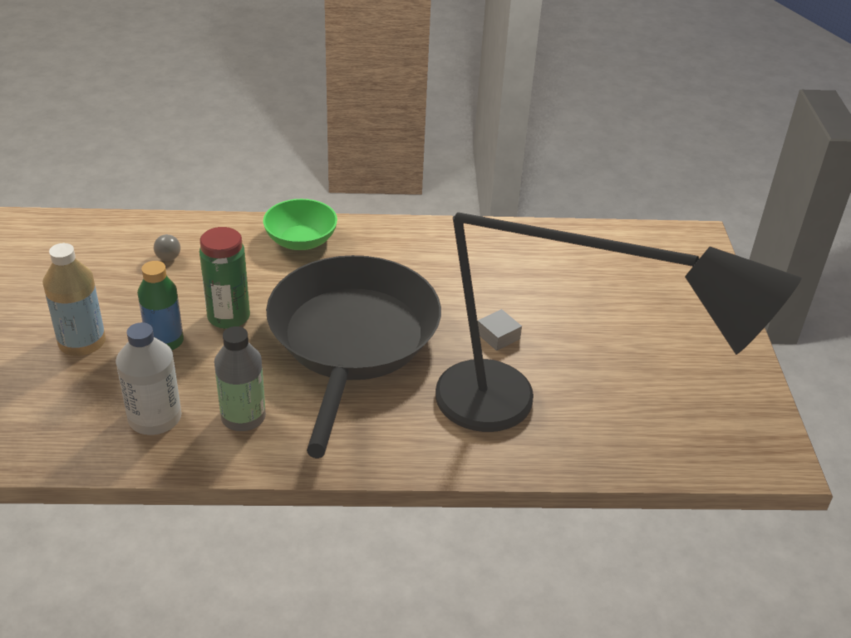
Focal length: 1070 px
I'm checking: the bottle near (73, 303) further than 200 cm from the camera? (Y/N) N
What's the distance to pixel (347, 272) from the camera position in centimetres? 156 cm
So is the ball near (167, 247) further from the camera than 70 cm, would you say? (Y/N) Y
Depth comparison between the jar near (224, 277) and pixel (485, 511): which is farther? pixel (485, 511)
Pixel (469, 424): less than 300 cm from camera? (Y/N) Y
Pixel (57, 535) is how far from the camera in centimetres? 221 cm
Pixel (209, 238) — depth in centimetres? 142 cm
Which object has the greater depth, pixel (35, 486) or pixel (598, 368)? pixel (598, 368)
